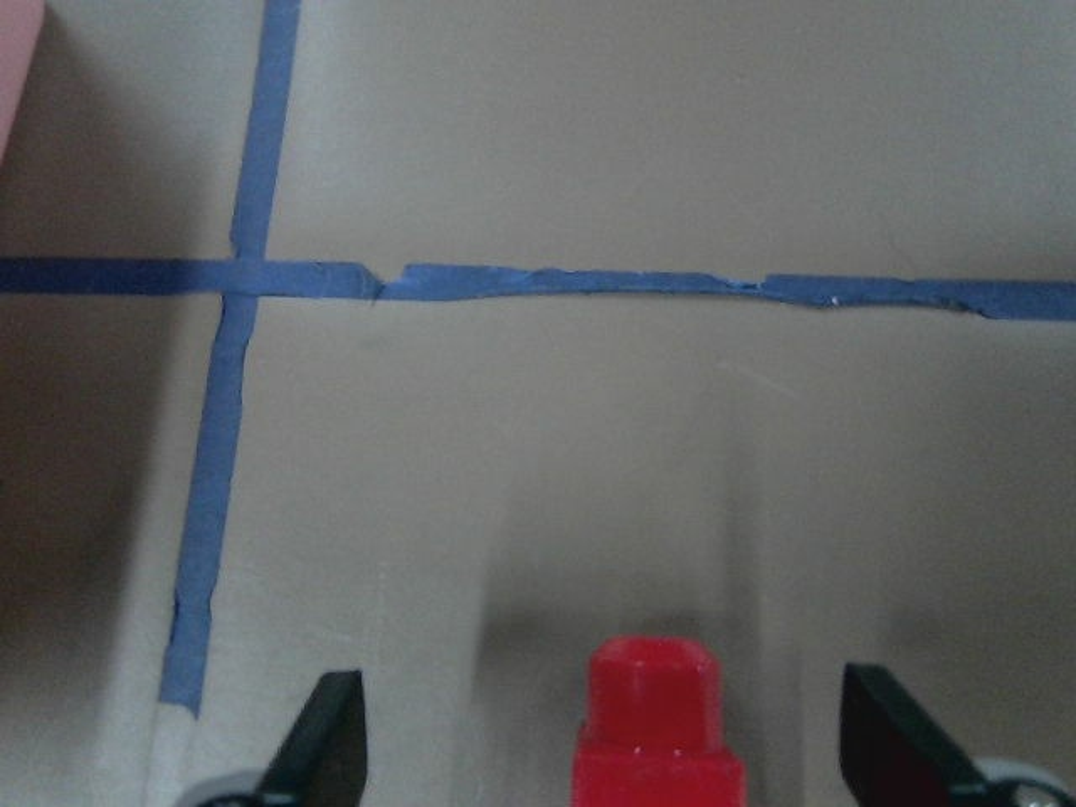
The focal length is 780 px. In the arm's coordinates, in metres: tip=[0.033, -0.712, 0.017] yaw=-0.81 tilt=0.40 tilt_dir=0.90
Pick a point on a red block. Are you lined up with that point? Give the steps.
Red block: pixel (651, 748)
Where the gripper would land: (599, 684)
Offset right in the image ≈ 0.009 m
Offset up in the image ≈ -0.011 m
Image right, in the arm's axes = (cos(yaw), sin(yaw)) = (cos(-0.81), sin(-0.81)) = (0.689, -0.724)
Image up, in the arm's axes = (-sin(yaw), cos(yaw)) = (0.724, 0.689)
Move = offset right × image right + offset up × image up = 0.009 × (0.689, -0.724) + (-0.011) × (0.724, 0.689) = (-0.002, -0.014) m
Target = tip + move = (0.033, -0.712) + (-0.002, -0.014) = (0.031, -0.726) m
Length of the move = √((-0.002)² + (-0.014)²) = 0.014 m
Lined up (within 0.02 m)? 0.014 < 0.02, so yes
